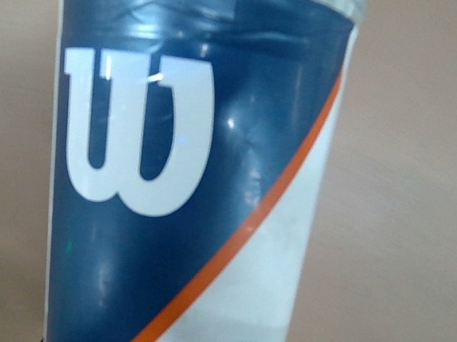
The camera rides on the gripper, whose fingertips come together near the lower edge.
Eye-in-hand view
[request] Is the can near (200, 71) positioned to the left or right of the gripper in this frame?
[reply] The answer is right.
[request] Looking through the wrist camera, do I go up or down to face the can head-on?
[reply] Nudge it up.
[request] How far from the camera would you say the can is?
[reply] The can sits about 80 millimetres away.
